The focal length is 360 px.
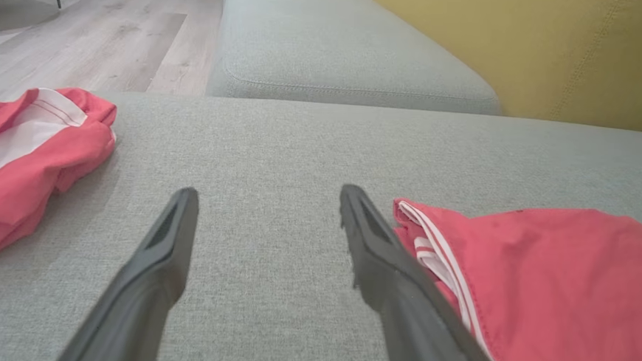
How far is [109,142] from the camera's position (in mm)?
279

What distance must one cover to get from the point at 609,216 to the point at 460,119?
9.14 inches

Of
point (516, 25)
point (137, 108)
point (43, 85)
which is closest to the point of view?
point (137, 108)

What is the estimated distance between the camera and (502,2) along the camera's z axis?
80.0cm

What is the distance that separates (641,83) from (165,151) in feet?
2.55

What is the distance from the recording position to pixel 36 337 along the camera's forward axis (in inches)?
6.89

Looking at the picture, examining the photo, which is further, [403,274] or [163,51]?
[163,51]

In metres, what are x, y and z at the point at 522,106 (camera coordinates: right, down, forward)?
(0.388, -0.144, 0.747)

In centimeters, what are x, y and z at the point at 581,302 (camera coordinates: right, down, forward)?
(15.6, 7.3, 23.8)

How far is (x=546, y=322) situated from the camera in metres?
0.22

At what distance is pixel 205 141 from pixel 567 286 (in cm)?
30.3

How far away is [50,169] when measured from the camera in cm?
21.4

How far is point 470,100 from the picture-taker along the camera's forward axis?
703mm

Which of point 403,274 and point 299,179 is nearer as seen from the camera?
point 403,274

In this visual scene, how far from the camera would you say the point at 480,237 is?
0.26 metres

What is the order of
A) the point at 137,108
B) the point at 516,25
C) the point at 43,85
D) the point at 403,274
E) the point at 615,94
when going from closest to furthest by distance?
the point at 403,274
the point at 137,108
the point at 615,94
the point at 516,25
the point at 43,85

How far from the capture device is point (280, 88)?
611 millimetres

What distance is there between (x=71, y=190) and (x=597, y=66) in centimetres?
78.5

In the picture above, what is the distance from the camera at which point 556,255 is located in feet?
0.86

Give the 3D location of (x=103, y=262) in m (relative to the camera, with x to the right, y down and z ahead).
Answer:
(-0.140, 0.054, 0.217)

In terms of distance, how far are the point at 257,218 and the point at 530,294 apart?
181mm

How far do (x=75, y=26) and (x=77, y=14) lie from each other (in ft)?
0.85

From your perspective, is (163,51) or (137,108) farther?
(163,51)
